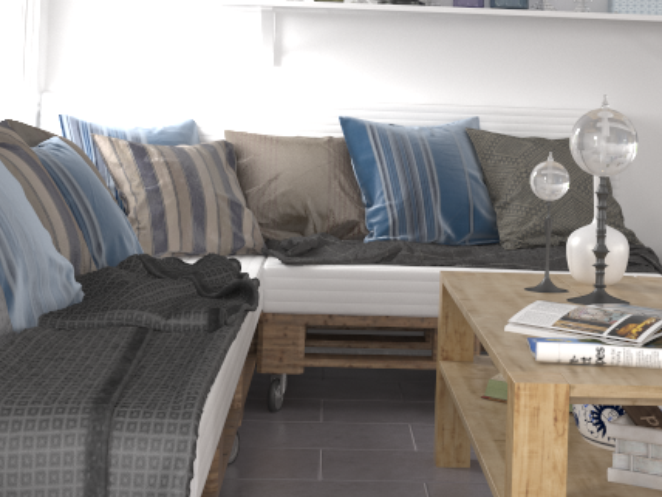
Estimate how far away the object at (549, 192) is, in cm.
327.7
